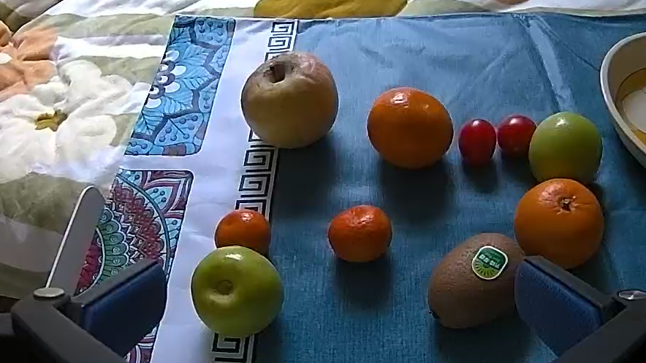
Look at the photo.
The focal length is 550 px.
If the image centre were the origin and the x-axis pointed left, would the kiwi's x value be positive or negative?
negative
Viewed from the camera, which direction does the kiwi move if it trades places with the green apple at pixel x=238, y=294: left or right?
left
